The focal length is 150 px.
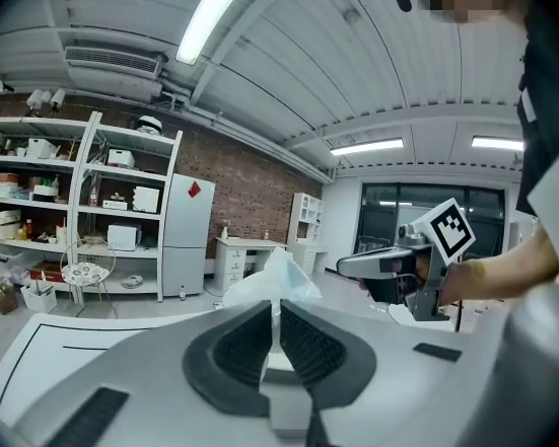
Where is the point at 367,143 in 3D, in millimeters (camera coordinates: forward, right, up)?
(2014, 1341, 1217)

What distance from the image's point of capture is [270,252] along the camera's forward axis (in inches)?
105.34

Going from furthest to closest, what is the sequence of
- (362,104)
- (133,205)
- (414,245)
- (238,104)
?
1. (238,104)
2. (362,104)
3. (133,205)
4. (414,245)

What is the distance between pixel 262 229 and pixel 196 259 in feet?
5.24

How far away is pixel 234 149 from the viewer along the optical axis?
2.53 metres

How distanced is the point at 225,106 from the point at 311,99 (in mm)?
1356

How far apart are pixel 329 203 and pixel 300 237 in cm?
133.6

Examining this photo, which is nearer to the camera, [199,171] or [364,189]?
[199,171]

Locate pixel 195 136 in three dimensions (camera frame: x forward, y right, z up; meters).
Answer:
(2.045, -1.314, 1.394)

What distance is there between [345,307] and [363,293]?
0.88 meters

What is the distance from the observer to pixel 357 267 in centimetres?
19.4

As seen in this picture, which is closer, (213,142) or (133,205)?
(133,205)

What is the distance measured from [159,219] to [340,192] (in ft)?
13.47

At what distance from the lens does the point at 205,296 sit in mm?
1822

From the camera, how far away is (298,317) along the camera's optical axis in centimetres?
7.4

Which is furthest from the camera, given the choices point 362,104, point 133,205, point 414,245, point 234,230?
point 234,230

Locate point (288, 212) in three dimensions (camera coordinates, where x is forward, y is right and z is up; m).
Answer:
(3.635, 0.219, 0.267)

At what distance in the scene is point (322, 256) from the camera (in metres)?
3.95

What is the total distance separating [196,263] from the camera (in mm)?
1737

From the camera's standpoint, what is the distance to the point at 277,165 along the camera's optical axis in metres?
3.24

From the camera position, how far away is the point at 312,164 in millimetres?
4019

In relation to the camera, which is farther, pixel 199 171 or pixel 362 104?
pixel 199 171

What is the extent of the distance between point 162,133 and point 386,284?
2.79 m
